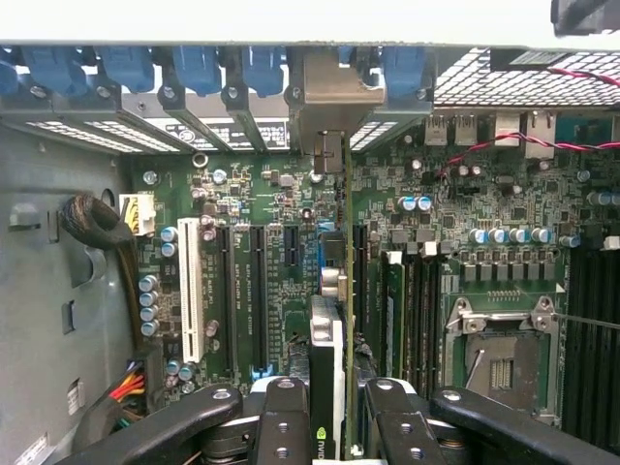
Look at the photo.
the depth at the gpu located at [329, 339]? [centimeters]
Around 12.7 cm.
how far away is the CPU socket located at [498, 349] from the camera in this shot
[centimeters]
Around 24.6 cm.
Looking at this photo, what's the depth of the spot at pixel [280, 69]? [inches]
Around 4.4 in.
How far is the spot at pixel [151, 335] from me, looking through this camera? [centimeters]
Around 23.3 cm.
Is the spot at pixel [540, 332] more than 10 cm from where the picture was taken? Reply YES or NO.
YES.
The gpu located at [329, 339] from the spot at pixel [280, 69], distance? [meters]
Around 0.086 m.
